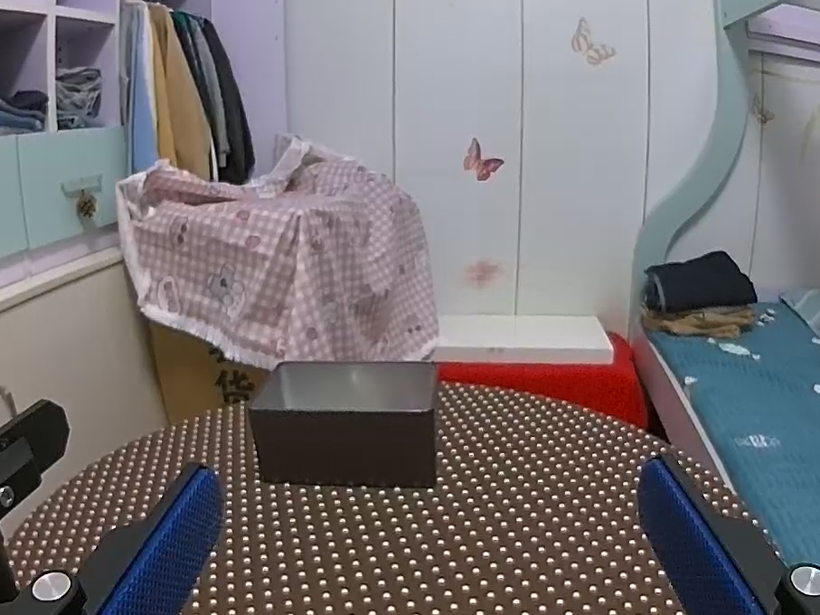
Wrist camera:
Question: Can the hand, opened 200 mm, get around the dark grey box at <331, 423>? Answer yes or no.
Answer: Yes

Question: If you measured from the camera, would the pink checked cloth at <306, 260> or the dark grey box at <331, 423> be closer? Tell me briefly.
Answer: The dark grey box, I think.

